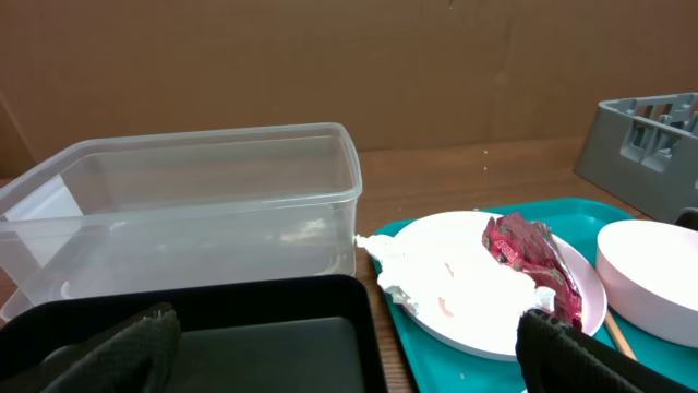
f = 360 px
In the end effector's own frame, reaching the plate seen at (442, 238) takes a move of 10 centimetres right, 14 centimetres down and 26 centimetres forward.
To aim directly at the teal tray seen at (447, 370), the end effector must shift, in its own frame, down.
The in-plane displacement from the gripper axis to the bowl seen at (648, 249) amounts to 28 centimetres right and 11 centimetres down.
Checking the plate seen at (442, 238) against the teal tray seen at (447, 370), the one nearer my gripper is the teal tray.
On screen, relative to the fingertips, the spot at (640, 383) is lower.
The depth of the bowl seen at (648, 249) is 33 centimetres.
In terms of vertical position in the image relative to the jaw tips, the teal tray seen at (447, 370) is further down.
